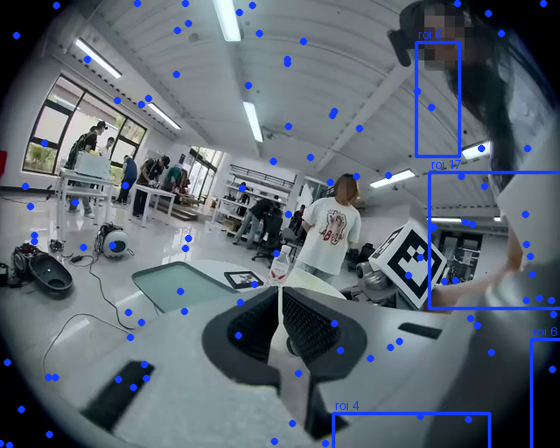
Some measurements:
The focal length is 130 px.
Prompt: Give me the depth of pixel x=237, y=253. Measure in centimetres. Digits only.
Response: 261

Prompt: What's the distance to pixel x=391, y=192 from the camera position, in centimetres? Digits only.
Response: 334

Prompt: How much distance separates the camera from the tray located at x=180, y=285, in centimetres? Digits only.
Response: 36

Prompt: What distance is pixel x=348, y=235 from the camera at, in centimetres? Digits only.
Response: 105

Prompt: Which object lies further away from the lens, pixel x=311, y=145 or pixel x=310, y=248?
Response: pixel x=311, y=145

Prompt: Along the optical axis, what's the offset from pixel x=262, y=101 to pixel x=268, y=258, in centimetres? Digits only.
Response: 92

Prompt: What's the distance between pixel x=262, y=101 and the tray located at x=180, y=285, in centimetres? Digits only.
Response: 280

